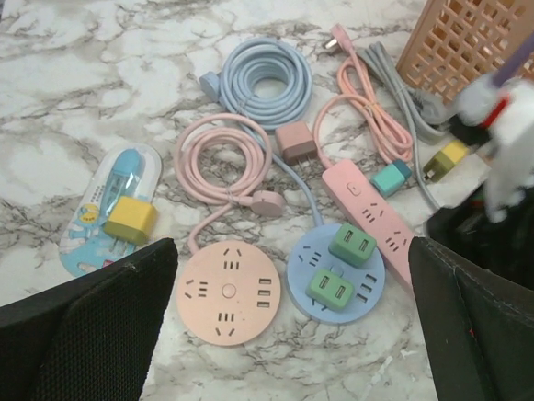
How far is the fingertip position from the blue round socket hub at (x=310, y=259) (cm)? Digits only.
29.1

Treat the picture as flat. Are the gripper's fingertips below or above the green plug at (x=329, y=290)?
above

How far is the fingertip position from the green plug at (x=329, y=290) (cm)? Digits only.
24.4

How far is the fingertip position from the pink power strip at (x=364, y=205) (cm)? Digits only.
32.4

